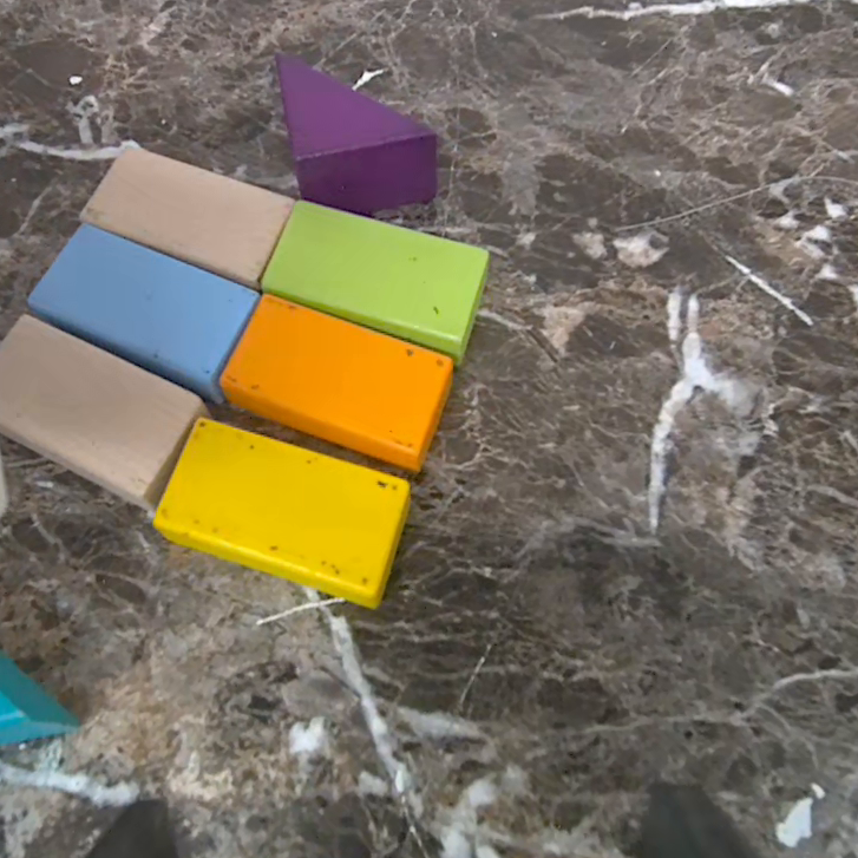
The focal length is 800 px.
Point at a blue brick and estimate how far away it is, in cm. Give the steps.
Location: (138, 303)
Opposite edges: (121, 357), (169, 257)
Size in pixels = sqrt((169 - 121)^2 + (357 - 257)^2) = 111 px
Actual size ≈ 3.1 cm
Distance = focal length * actual size / size in pixels = 800 * 3.1 / 111 = 22.3 cm
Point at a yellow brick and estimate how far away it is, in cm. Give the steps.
Location: (295, 515)
Opposite edges: (174, 473), (396, 547)
Size in pixels = sqrt((396 - 174)^2 + (547 - 473)^2) = 234 px
Actual size ≈ 6.0 cm
Distance = focal length * actual size / size in pixels = 800 * 6.0 / 234 = 20.5 cm
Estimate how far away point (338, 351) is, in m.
0.217
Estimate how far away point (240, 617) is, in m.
0.202
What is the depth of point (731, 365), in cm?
22.8
